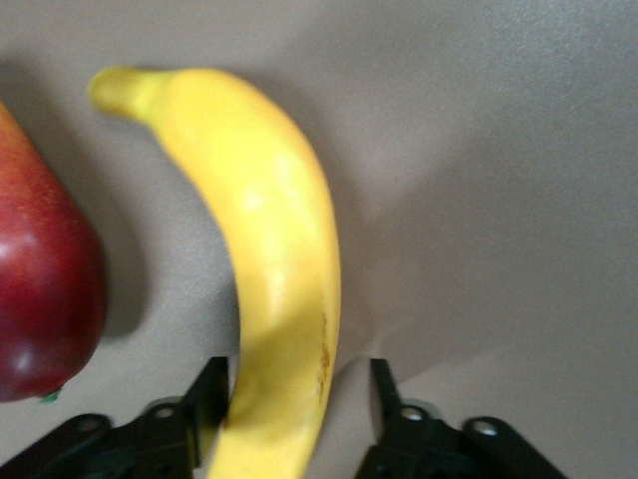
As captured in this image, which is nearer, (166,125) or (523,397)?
(166,125)

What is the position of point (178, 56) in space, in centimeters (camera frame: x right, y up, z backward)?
(-5.4, 7.1, -14.5)

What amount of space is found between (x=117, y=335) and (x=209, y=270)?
5.6 centimetres

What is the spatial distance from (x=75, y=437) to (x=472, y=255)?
0.139 metres

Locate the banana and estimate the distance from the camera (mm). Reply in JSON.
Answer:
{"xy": [270, 258], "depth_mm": 118}

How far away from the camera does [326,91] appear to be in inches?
5.57

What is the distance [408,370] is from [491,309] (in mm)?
42

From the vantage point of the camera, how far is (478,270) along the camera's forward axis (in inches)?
5.84

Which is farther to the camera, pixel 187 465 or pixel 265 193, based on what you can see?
pixel 265 193

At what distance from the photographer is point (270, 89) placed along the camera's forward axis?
0.143 meters

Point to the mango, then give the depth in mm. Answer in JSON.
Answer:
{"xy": [40, 289], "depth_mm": 123}

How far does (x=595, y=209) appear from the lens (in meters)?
0.139

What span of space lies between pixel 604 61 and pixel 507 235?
0.214 ft

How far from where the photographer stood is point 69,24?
0.480 ft

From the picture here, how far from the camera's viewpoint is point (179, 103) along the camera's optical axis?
0.123m

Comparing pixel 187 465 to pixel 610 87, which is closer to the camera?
pixel 187 465

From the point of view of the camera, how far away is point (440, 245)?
0.148m

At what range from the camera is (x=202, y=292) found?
0.163 m

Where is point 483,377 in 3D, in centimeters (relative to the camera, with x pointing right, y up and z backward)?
(6.6, -5.5, -15.7)
